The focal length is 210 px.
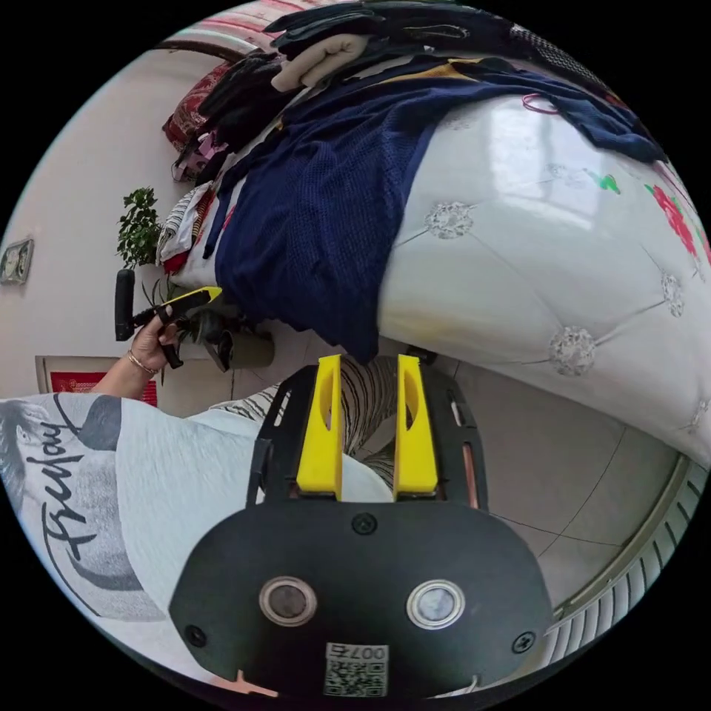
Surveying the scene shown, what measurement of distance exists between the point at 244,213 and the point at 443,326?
0.43 m

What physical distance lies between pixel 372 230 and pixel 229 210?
0.52m

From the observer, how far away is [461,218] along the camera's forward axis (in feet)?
0.41

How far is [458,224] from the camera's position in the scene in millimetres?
128

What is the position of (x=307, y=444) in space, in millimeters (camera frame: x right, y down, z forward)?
(-16, 30, 71)

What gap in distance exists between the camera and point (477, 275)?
0.416ft

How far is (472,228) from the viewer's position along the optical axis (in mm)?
122

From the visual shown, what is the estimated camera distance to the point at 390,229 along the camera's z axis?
15.4 centimetres

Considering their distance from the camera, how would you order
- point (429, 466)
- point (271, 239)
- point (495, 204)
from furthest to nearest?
1. point (271, 239)
2. point (495, 204)
3. point (429, 466)

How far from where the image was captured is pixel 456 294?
140mm

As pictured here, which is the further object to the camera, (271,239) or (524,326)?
(271,239)

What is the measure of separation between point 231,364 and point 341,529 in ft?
4.87

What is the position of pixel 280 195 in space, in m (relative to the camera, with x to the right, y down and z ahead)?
(-0.114, -0.260, 0.254)

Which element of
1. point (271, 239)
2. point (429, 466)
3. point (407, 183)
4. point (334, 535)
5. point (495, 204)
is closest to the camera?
point (334, 535)

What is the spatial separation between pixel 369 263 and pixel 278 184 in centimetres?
27.5

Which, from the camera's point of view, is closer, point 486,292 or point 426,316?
point 486,292

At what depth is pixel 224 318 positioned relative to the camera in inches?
55.50

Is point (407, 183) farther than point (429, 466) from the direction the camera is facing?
Yes

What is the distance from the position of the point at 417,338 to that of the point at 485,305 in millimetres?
73

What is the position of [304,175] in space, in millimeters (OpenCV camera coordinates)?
(-68, -256, 216)

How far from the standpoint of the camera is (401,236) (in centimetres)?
15.6

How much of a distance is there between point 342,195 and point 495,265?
0.16 meters

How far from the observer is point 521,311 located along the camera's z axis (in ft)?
0.37
